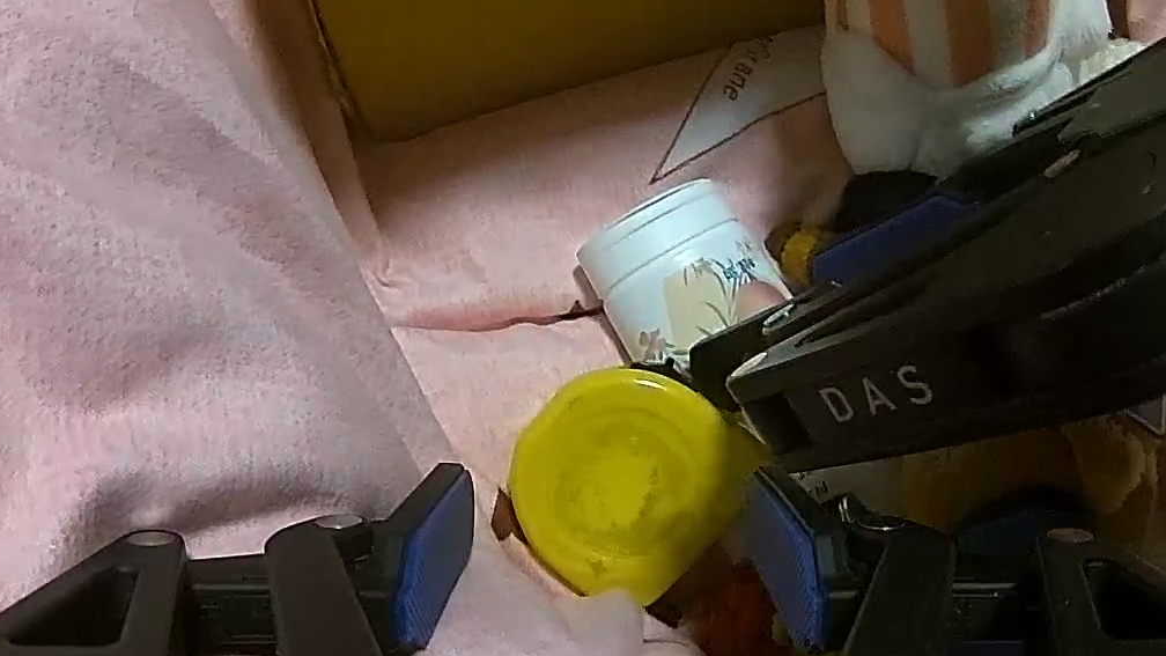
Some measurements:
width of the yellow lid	44 mm
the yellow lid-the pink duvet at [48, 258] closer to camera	the pink duvet
